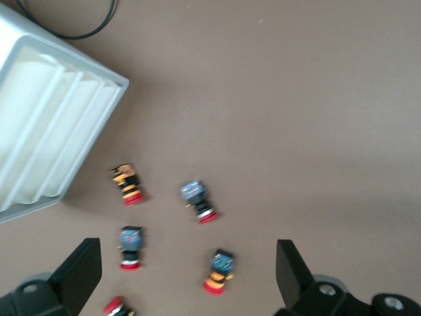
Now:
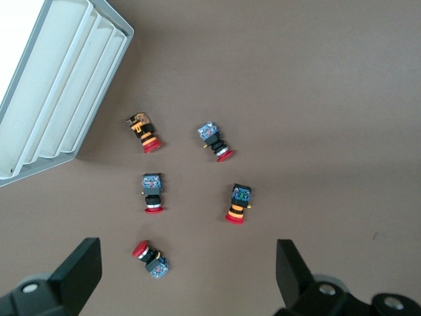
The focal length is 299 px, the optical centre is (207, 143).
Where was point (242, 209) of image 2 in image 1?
[222, 277]
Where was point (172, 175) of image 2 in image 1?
[153, 230]
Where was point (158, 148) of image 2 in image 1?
[141, 202]
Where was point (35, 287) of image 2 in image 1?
on the gripper
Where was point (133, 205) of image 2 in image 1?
[110, 258]
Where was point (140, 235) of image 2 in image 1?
[115, 290]
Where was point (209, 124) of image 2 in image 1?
[195, 183]
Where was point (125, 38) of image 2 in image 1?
[119, 88]
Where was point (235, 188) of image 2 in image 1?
[217, 254]
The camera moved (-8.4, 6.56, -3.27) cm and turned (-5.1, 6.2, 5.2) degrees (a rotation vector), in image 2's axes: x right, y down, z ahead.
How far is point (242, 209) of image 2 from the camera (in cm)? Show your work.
Match in image 1: (222, 277)
Lens distortion: small
With the camera's turn undone = (222, 277) rotated by (5.1, -6.2, -5.2) degrees = (200, 246)
Parallax in x = 200 - 242 = -42 px
Pixels from centre = 200 - 207 = -7 px
Depth = (focal length * move right - pixels from centre * move ahead) / parallax = (299 * (-8.4) - (-7) * (-3.27)) / (-42) = (-2511.6 - 22.89) / (-42) = -2534.49 / (-42) = 60.3 cm
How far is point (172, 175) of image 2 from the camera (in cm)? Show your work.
Match in image 1: (153, 230)
Lens distortion: small
With the camera's turn undone = (153, 230) rotated by (5.1, -6.2, -5.2) degrees = (127, 209)
Parallax in x = 127 - 172 = -45 px
Pixels from centre = 127 - 207 = -80 px
Depth = (focal length * move right - pixels from centre * move ahead) / parallax = (299 * (-8.4) - (-80) * (-3.27)) / (-45) = (-2511.6 - 261.6) / (-45) = -2773.2 / (-45) = 61.6 cm
